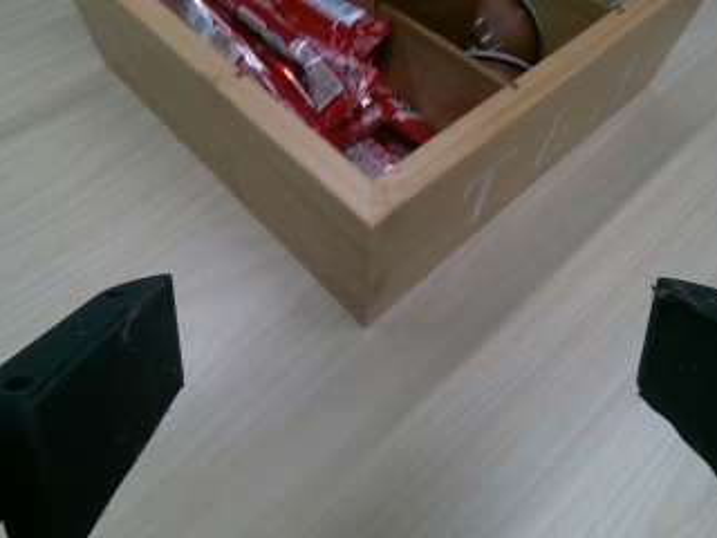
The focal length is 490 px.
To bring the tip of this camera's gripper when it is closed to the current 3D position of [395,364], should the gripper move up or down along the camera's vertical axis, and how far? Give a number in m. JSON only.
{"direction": "down", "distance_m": 0.031}

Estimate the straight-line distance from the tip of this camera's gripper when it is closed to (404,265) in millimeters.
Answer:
75

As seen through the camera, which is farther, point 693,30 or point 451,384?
point 693,30

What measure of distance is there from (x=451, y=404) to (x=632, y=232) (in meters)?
0.126

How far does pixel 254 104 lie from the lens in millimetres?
169

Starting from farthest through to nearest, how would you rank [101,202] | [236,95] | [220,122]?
[101,202] > [220,122] > [236,95]

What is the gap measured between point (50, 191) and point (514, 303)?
0.755ft

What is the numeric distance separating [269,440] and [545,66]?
17.4cm

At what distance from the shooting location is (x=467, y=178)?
172 millimetres

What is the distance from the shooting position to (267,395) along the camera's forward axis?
0.630ft

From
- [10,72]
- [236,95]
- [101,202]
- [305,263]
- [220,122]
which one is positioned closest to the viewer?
[236,95]

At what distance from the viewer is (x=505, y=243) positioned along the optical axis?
0.228m

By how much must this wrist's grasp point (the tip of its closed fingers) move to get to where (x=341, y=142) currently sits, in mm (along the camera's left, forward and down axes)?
(18, 72, -56)

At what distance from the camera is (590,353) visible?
20.1 centimetres

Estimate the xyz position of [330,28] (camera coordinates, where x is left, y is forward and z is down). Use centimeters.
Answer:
(1.1, 19.1, -9.5)

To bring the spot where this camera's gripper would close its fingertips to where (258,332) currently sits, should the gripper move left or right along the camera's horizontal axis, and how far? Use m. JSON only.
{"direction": "left", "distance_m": 0.053}

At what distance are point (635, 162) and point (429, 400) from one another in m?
0.172

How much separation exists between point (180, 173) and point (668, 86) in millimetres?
284

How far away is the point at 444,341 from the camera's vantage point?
203mm

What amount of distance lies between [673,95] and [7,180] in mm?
368

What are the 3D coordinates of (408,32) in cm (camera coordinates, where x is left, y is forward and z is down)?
(-2.0, 19.4, -9.5)

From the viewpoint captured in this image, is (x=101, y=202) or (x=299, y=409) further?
(x=101, y=202)

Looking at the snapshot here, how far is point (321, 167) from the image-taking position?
0.509ft

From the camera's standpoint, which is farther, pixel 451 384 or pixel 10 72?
pixel 10 72

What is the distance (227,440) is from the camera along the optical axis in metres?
0.184

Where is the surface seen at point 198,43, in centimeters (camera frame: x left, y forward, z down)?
(6.1, 18.5, -8.5)

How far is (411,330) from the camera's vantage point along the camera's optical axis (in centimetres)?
20.6
